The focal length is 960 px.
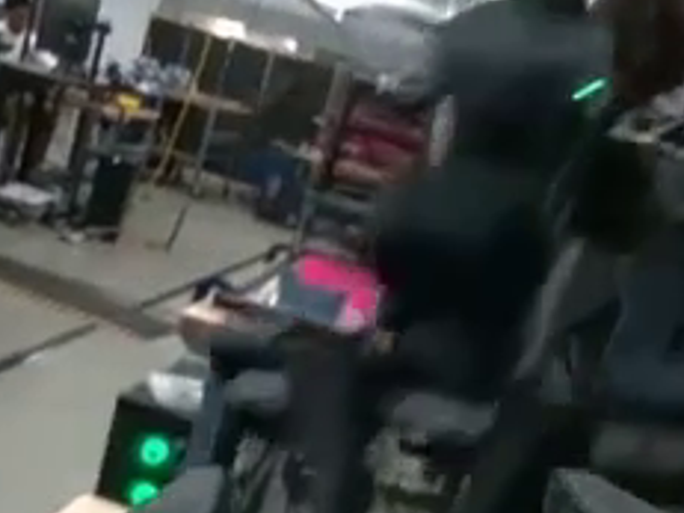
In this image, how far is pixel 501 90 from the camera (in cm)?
35.0

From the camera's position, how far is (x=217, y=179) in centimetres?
573.4

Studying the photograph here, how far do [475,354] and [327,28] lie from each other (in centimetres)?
539.5

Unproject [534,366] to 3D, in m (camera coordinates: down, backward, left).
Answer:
(0.038, -0.329, -0.066)

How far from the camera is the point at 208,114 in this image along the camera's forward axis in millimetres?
5702

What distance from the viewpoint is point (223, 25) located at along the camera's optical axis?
5.631 meters

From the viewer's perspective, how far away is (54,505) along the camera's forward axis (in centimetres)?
264.5

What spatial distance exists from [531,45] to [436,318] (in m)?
0.103

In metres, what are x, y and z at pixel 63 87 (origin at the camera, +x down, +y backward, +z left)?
(-0.985, -5.723, 1.646)

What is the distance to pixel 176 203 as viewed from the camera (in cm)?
589.9

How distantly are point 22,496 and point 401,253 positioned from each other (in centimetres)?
256.6

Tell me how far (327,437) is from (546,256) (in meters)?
0.098

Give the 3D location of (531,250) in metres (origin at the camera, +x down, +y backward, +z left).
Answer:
(-0.001, -0.325, -0.063)

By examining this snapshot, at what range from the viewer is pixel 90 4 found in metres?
5.691

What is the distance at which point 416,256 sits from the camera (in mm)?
334

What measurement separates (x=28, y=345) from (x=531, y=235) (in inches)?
149.80

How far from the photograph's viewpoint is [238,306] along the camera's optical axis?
1865 mm

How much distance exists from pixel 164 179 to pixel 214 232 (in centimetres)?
44.1
